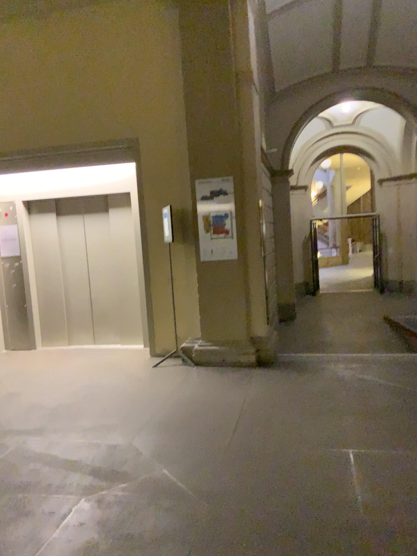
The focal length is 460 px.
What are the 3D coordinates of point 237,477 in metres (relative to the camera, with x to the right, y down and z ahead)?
(0.17, 1.20, 2.69)

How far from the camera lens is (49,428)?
11.8 ft

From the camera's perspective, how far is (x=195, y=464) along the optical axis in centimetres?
287

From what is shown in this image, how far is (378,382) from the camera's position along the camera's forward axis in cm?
411

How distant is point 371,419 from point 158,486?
65.0 inches

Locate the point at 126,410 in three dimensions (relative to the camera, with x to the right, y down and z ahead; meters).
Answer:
(-0.68, 1.16, 3.85)

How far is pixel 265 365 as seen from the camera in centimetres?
490

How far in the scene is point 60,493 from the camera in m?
2.66

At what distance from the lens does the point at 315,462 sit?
2803 millimetres

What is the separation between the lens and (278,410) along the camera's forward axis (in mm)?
3654

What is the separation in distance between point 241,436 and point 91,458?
1.02 meters

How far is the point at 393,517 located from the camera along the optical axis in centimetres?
226

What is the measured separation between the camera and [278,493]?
251cm

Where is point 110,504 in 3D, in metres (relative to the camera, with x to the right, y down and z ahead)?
(-0.53, 1.26, 2.51)
